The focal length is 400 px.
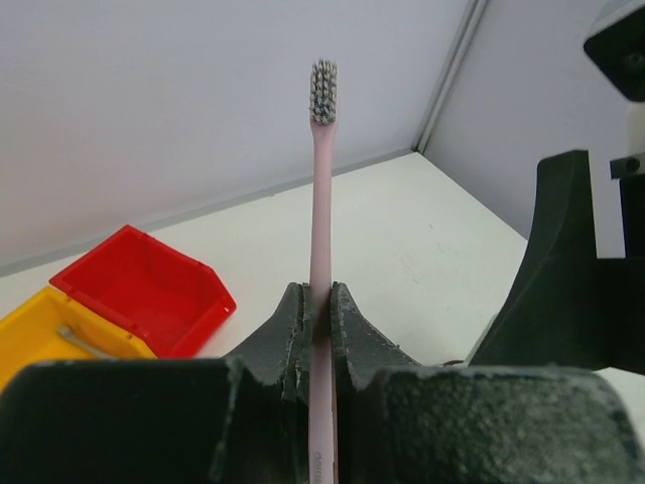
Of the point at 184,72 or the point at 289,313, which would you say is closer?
the point at 289,313

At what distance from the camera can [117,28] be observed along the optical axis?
446 millimetres

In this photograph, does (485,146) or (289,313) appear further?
(485,146)

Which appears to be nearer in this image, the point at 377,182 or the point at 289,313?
the point at 289,313

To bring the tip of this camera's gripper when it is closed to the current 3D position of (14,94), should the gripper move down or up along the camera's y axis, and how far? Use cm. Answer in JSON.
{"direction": "up", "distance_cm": 18.6}

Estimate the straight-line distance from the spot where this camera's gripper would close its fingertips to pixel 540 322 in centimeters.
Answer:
9.2

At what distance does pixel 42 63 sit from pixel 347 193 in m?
0.517

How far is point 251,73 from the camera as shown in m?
0.587

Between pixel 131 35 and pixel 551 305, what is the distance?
514mm

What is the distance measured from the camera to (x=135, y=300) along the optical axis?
536 mm

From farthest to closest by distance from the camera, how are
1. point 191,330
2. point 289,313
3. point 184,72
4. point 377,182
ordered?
point 377,182, point 184,72, point 191,330, point 289,313

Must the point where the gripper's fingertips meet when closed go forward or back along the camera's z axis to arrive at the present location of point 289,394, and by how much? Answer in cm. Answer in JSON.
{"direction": "back", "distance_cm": 10.4}

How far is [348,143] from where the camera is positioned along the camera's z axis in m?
0.835

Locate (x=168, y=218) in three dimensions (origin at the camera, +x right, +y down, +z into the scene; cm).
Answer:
(-26.3, -4.7, 67.1)

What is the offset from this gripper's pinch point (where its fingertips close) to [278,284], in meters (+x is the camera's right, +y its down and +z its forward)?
(-0.068, 0.041, 0.456)

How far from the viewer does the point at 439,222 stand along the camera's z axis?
0.778m

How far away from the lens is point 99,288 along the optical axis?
1.692 ft

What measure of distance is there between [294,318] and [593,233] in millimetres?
150

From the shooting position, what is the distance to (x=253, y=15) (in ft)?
1.731

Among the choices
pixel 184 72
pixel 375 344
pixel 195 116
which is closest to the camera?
pixel 375 344

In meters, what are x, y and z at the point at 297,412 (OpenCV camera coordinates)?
(-0.003, 0.021, 0.050)

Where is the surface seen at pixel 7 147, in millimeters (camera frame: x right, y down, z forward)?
(-374, -116, 462)

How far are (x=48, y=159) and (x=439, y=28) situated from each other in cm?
70.1

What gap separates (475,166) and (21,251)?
0.855 metres

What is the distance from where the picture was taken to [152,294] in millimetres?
548

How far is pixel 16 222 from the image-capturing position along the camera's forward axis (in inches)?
20.85

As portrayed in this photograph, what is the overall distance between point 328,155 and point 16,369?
0.501m
